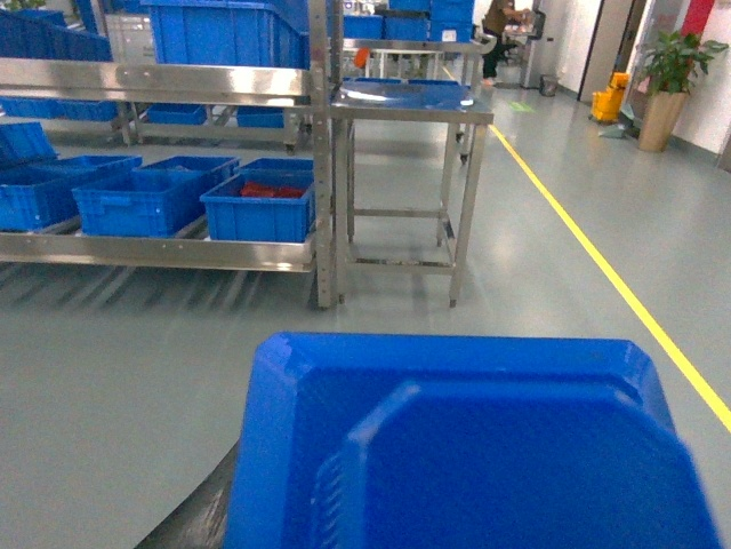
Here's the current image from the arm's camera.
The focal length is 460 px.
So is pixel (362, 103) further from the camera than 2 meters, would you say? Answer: No.
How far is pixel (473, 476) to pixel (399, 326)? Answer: Roughly 1.75 meters in a straight line.
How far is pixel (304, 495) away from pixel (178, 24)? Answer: My estimate is 1.48 meters.
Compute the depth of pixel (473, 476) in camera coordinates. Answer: Roughly 0.06 meters.
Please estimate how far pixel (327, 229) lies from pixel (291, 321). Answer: Around 0.40 meters.
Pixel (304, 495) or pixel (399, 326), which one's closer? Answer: Pixel (304, 495) is nearer.
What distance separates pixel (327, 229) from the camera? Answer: Estimated at 1.67 meters.
